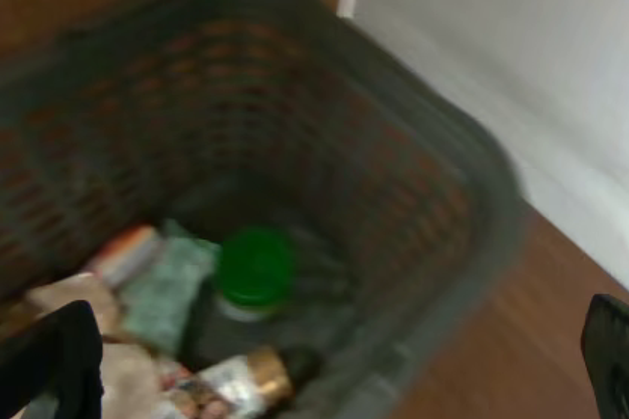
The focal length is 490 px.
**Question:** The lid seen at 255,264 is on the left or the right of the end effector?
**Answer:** That's left.

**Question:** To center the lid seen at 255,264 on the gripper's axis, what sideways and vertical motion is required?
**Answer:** It's 8.2 cm to the left and 21.8 cm down.

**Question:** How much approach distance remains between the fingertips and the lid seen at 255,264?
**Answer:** I'd say 28.9 cm.

